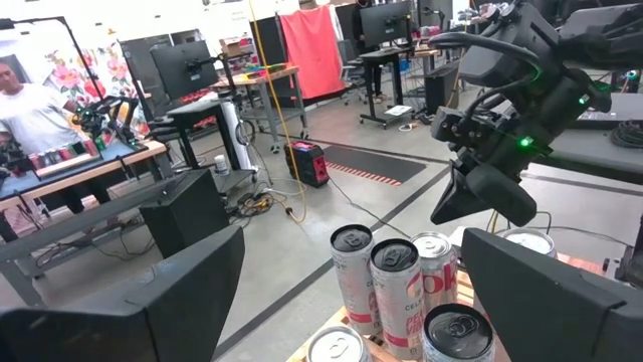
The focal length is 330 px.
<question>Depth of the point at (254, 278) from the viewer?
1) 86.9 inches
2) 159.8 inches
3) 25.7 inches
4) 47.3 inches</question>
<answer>1</answer>
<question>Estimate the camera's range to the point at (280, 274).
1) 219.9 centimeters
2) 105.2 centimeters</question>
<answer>1</answer>
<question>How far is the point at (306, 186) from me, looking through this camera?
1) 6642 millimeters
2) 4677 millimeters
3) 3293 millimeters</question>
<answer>3</answer>
